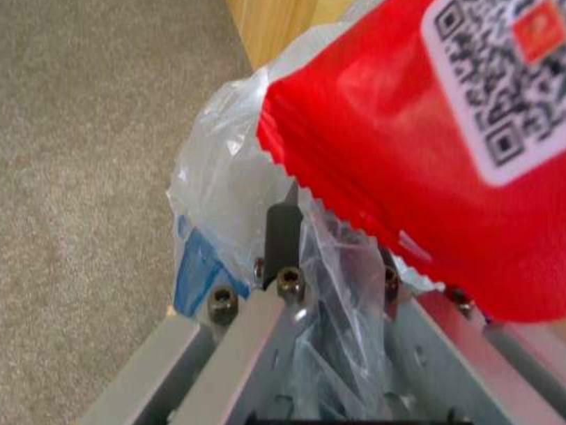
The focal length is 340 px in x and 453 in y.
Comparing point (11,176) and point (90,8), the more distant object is point (90,8).
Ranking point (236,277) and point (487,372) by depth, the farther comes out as point (236,277).
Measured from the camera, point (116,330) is 399 millimetres away.
